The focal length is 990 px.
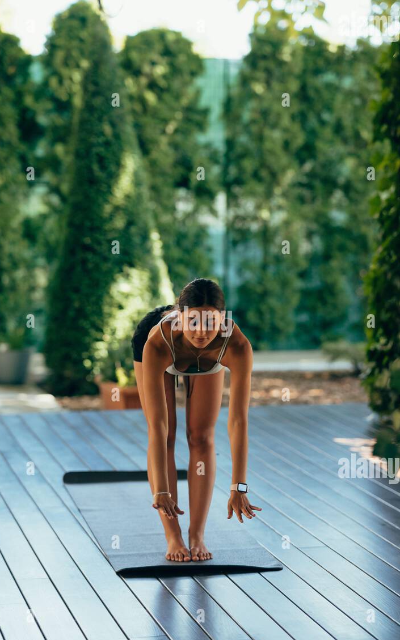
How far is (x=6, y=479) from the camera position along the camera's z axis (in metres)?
4.75

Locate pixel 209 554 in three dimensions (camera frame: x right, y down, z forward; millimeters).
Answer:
(33, 847, 3550)

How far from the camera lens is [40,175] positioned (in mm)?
9114

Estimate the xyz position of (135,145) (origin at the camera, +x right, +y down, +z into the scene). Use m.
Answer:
(-0.52, -1.40, 7.96)

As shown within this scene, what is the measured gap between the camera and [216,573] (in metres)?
3.43

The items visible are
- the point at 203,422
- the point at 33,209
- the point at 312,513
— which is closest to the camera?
the point at 203,422

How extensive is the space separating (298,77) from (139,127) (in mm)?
1661

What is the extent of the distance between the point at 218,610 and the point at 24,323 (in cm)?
624

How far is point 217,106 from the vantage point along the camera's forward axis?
962 centimetres

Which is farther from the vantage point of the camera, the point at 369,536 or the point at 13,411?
the point at 13,411

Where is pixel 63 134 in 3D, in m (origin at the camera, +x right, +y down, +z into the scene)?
(-1.25, -1.70, 9.09)

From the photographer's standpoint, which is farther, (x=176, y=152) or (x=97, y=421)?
(x=176, y=152)

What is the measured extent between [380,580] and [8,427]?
320 centimetres

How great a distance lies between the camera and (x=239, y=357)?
3.42 meters

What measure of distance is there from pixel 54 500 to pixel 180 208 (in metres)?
5.47

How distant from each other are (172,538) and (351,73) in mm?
7036

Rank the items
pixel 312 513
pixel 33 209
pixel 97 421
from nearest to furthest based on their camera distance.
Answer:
pixel 312 513
pixel 97 421
pixel 33 209

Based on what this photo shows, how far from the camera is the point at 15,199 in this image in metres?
8.99

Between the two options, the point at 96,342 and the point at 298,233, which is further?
the point at 298,233

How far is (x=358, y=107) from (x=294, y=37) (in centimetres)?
219

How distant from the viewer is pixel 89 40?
8.88m

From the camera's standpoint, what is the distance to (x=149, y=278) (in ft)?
25.0

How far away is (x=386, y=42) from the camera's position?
940 centimetres
